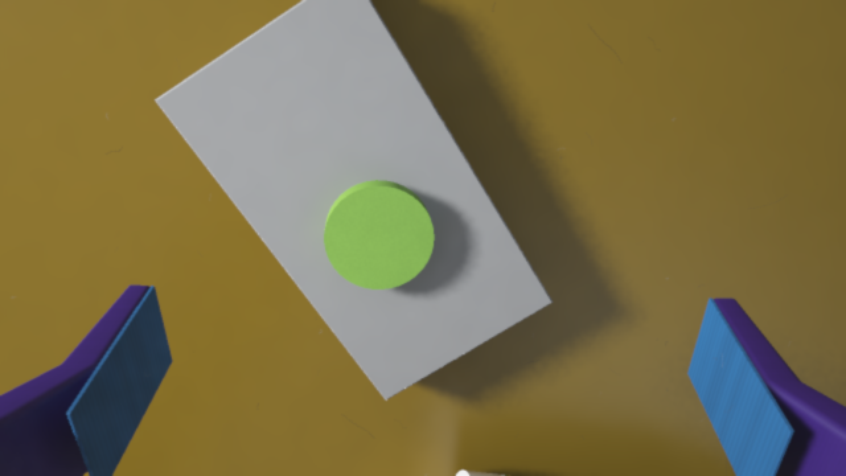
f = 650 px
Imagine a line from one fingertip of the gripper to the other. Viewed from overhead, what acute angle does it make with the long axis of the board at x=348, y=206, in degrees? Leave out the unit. 58
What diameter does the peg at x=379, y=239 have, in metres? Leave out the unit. 0.033
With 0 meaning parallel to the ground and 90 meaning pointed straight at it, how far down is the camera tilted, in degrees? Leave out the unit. 70
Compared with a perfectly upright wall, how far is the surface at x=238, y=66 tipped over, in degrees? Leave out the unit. 90
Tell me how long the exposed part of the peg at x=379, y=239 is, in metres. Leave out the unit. 0.007
